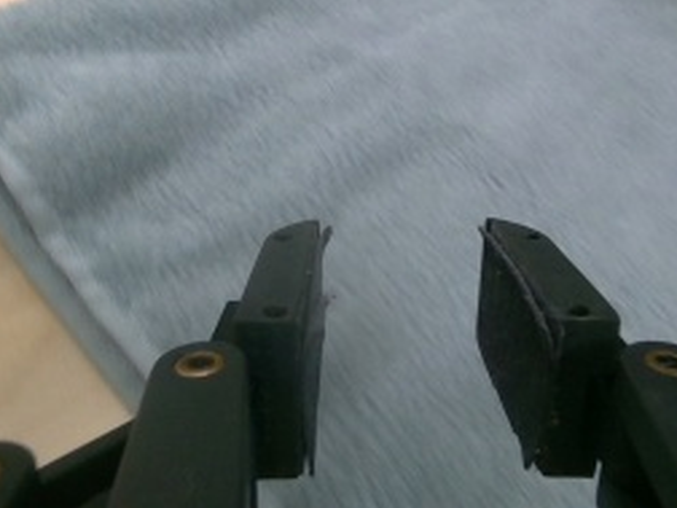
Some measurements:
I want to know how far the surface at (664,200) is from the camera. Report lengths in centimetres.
21.4 cm
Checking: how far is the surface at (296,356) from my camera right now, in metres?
0.074 m
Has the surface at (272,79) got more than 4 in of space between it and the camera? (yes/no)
Yes
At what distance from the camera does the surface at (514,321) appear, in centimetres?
8.7 cm
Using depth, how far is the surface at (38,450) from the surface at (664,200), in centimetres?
21.5 cm
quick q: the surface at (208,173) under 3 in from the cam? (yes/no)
No
